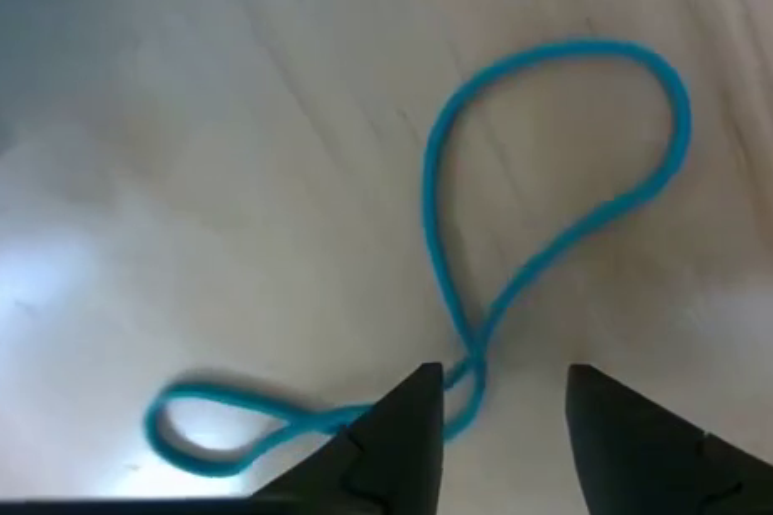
Operator: Is the curved stretch at 303,420 within 0.03 m of the gripper's line of approach?
Robot: no
Operator: Project the fingertip-to-curved stretch at 303,420 vector onto the approach axis: how long is it?
Robot: Something like 0.010 m.
